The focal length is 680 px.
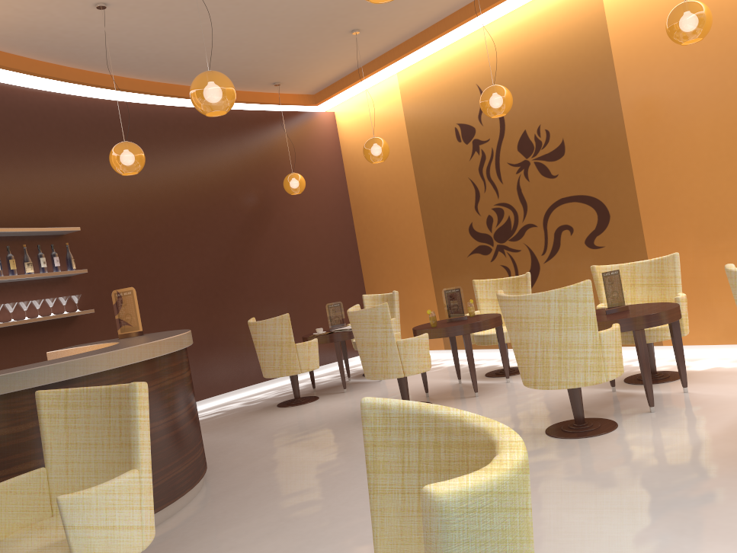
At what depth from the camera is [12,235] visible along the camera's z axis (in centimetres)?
657

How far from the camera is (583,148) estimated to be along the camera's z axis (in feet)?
22.9

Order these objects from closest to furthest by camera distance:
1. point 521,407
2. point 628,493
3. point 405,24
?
point 628,493 < point 521,407 < point 405,24

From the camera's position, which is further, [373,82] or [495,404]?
[373,82]

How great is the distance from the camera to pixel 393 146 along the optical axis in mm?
9307

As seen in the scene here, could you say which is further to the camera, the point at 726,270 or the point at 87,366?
the point at 87,366

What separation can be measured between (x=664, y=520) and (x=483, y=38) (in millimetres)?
6177

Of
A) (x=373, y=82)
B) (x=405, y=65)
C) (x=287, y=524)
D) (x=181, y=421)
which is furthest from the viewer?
(x=373, y=82)

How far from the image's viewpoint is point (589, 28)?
6747mm

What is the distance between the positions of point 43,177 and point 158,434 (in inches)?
159

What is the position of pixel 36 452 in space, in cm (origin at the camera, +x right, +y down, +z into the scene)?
(-175, 93, 356)

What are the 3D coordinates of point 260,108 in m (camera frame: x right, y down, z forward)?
(-1.55, -2.40, 9.65)

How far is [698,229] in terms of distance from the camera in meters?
6.18

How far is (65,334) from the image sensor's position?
697cm

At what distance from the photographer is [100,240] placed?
7505 millimetres

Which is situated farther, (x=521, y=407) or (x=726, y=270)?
(x=521, y=407)

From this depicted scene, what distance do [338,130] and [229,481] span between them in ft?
21.7

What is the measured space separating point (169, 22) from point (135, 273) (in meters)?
2.87

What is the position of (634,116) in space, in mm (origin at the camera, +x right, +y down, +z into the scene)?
(2562, -1538, 6507)

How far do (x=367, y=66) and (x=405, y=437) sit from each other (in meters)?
8.01

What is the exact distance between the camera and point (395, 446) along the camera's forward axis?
57.2 inches

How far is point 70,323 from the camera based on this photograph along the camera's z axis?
7.04 metres

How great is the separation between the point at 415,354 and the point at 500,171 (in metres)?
2.99
